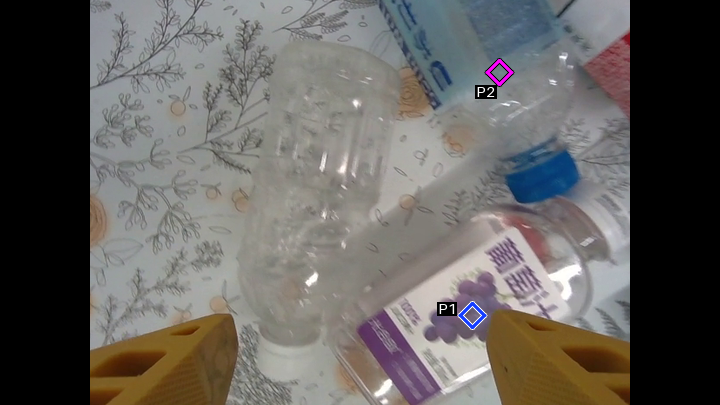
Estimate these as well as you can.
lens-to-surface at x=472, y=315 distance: 169 mm
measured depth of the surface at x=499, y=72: 148 mm
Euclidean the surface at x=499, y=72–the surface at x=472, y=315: 114 mm
